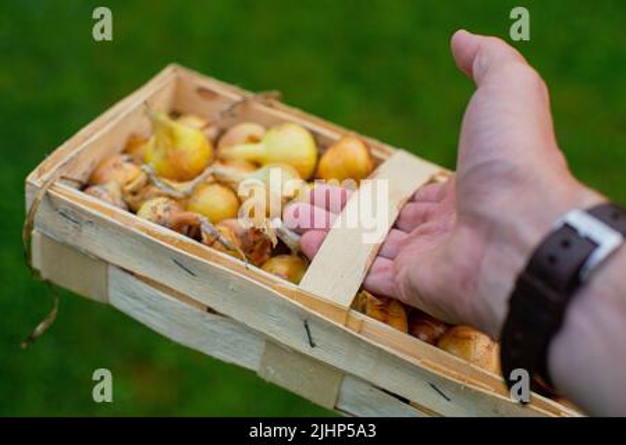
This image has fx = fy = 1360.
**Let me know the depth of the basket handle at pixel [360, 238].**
86.3 cm

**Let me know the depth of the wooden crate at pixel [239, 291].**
83.8 cm

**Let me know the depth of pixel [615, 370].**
71.4 cm

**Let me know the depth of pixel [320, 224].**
87.5 cm

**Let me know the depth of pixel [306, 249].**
86.8 cm

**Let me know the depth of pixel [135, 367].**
112.0 cm

